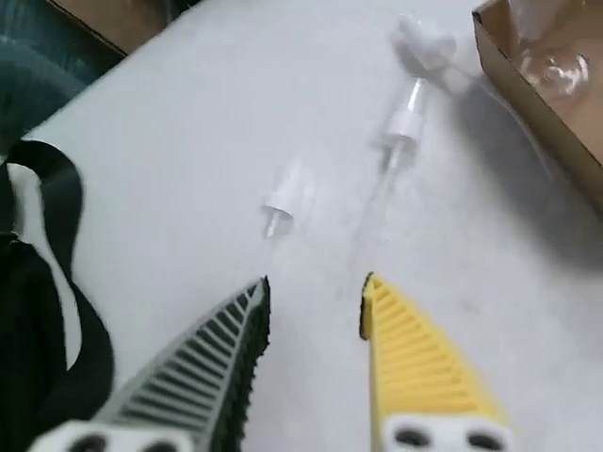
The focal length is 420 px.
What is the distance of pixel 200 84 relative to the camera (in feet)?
1.430

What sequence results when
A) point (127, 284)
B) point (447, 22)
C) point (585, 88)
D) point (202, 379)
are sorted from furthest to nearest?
point (127, 284) → point (447, 22) → point (585, 88) → point (202, 379)

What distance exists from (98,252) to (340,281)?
0.907 ft

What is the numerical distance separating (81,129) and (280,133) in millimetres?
329

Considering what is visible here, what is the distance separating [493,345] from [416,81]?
0.591ft

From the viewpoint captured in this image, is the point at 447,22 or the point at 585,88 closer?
the point at 585,88

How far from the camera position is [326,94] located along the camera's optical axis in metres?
0.340

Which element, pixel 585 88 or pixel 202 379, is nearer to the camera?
pixel 202 379

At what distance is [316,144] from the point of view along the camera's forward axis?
12.92 inches

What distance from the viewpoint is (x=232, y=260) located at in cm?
33.7

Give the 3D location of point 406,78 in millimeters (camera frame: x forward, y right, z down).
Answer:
(304, 74, -106)

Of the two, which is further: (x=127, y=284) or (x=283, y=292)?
(x=127, y=284)

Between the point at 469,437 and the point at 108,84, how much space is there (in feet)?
1.921

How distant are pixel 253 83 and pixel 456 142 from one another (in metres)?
0.204

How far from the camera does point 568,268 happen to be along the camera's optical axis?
0.718ft

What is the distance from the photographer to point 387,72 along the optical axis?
0.316m

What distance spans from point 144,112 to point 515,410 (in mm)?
442

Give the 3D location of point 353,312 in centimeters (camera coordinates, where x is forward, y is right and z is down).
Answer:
(27.0, 3.3, 5.4)

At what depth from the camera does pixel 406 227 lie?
0.269 m

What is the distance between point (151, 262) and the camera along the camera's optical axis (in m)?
0.387

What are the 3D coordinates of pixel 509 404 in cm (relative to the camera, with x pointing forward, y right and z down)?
(21.4, 10.3, 8.8)

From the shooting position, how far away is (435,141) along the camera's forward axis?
10.85 inches

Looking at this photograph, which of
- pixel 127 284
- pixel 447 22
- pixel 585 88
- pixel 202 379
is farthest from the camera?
pixel 127 284
